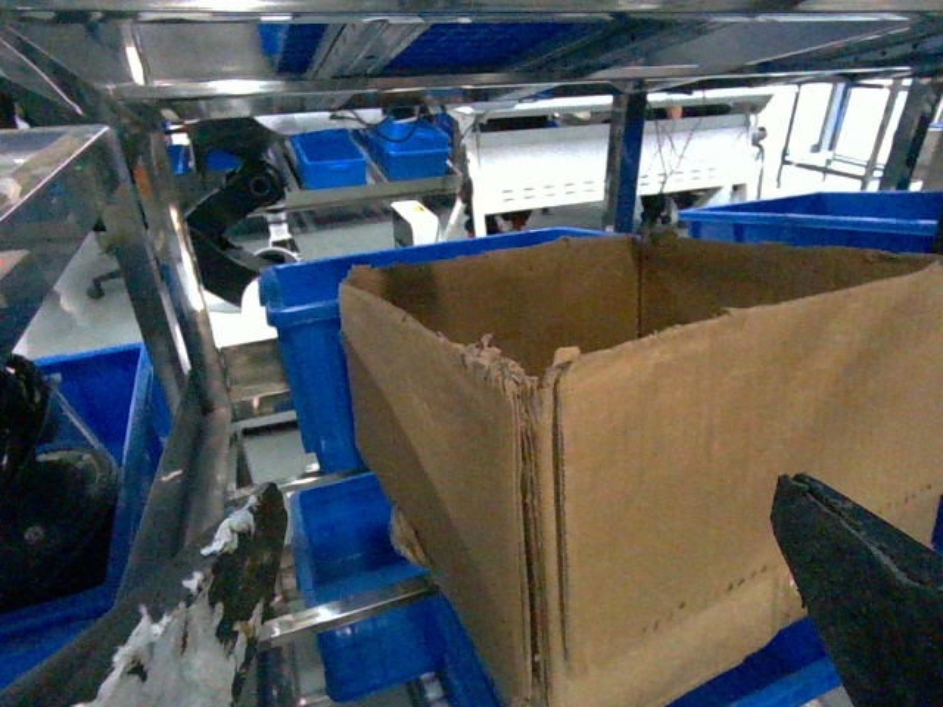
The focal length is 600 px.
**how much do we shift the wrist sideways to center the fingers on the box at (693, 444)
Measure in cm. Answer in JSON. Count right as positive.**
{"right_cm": 8.4}

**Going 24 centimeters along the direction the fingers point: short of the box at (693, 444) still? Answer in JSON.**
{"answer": false}

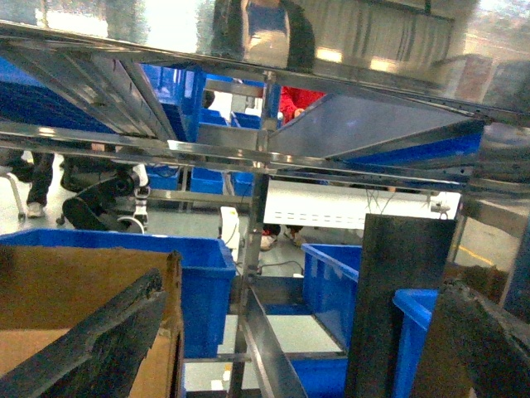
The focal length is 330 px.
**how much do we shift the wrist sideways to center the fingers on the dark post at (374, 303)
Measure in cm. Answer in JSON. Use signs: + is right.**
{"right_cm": 13.4}

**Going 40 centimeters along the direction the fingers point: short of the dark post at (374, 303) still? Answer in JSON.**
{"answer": false}

